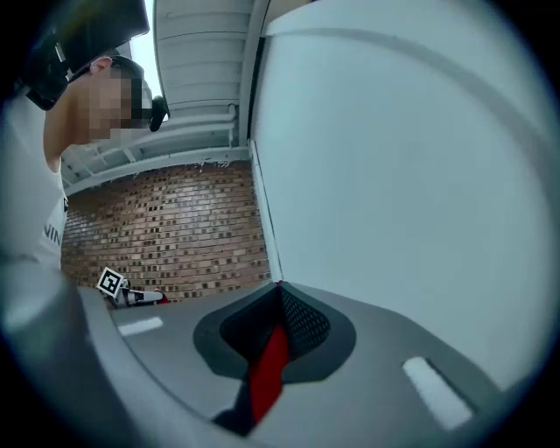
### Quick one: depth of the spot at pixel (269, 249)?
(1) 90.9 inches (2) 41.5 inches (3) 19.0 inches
(2) 41.5 inches

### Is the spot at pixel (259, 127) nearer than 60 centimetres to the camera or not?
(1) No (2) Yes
(1) No

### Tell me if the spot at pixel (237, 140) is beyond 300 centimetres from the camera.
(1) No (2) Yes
(1) No

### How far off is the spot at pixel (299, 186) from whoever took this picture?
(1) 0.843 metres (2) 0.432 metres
(2) 0.432 metres

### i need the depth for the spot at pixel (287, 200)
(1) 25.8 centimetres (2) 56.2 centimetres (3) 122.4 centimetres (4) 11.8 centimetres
(2) 56.2 centimetres

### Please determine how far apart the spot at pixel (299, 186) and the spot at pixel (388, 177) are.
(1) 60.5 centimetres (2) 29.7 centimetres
(2) 29.7 centimetres

